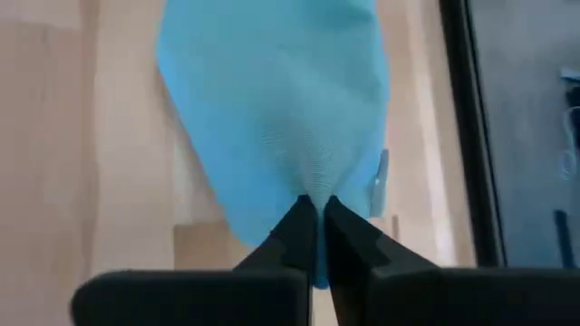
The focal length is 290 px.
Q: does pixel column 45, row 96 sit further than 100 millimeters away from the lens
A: yep
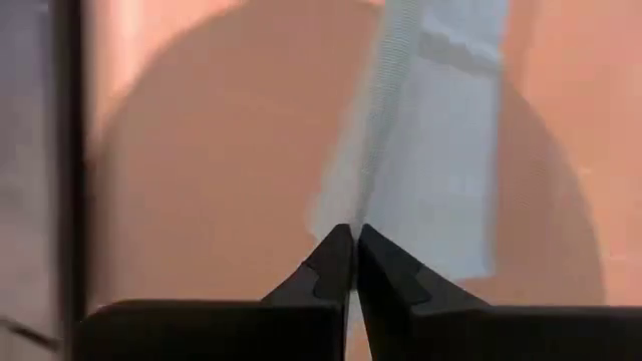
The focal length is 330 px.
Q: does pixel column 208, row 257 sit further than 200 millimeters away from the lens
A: yep
